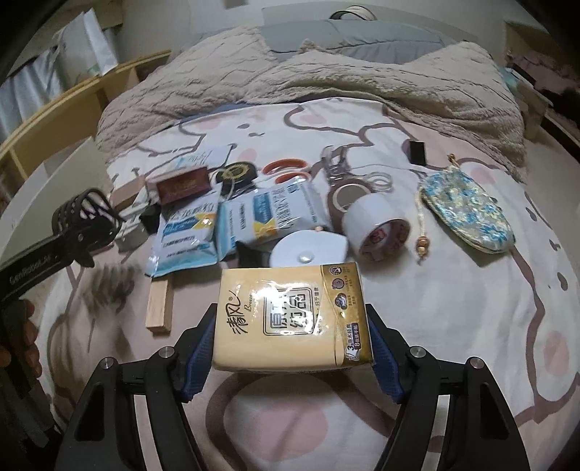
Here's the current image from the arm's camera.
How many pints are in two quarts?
There are four pints in two quarts.
What distance is the point near (294,312) from the camera at?
Approx. 9.6 cm.
What is the depth value of the tape roll near (377,228)?
Approx. 13.2 cm.
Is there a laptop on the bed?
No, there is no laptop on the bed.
What is the true 3D distance from the point near (417,152) to the floral pouch near (468,214)?
Approx. 11.5 cm.
I'd like the distance from the camera to the point near (417,152).
Approx. 23.3 cm.
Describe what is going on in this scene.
A black two-fingered gripper is holding a gold-coloured item with a printed label above a bed. The bed has a pale sheet with a curving line and dot pattern, and a cluster of small household items is spread across it. Rumpled beige bedding lies toward the back.
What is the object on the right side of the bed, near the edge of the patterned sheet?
It is a small rounded pouch with a blue, green and cream pattern.
